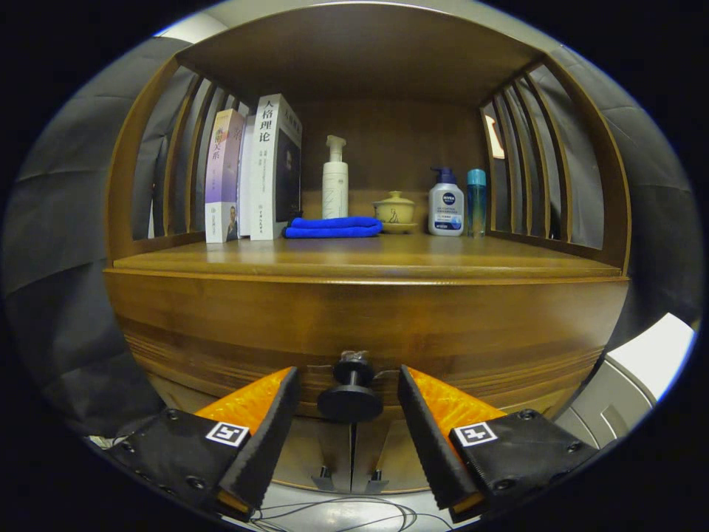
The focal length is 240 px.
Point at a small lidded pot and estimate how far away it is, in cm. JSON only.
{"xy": [395, 211], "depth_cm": 38.3}
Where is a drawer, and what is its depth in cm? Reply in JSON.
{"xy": [363, 332], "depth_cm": 15.2}
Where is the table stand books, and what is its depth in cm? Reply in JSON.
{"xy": [252, 174], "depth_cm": 28.3}
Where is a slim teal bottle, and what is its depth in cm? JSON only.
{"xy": [476, 199], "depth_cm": 37.1}
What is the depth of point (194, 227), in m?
0.309
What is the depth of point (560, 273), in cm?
14.2
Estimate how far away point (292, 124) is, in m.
0.340
